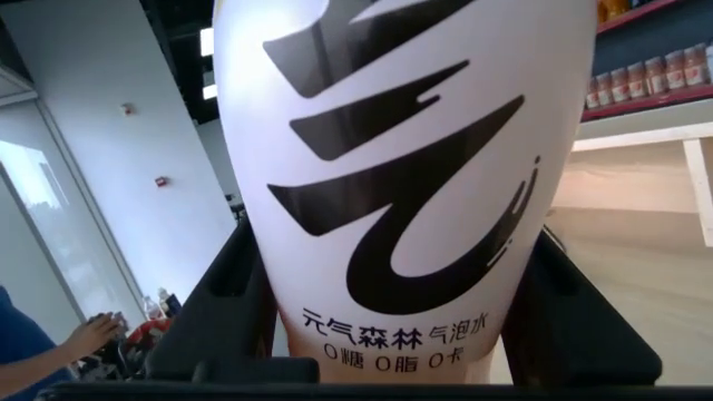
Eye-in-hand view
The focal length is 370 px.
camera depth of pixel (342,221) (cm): 6
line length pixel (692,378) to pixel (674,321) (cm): 9
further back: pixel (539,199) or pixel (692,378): pixel (692,378)
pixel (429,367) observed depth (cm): 8
